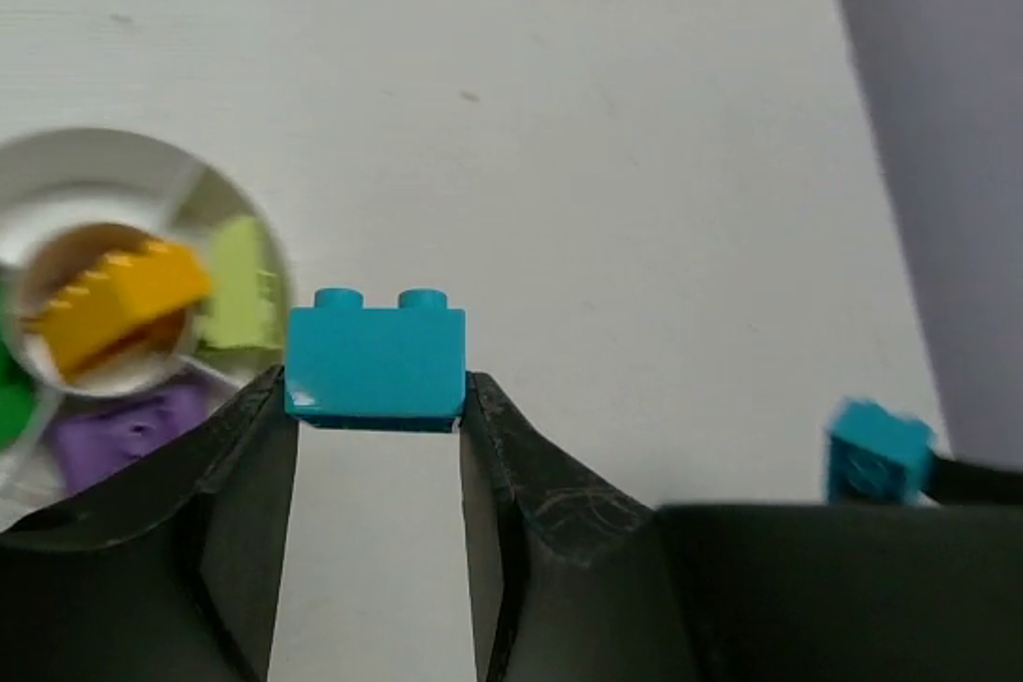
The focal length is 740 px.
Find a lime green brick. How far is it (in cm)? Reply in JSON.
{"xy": [247, 285], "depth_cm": 27.2}
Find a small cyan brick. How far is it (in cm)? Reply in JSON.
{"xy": [377, 357], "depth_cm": 13.1}
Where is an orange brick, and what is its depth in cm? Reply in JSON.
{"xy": [121, 304], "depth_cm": 23.9}
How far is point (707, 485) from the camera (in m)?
0.50
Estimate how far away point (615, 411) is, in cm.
47.9
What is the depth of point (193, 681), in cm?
7.6
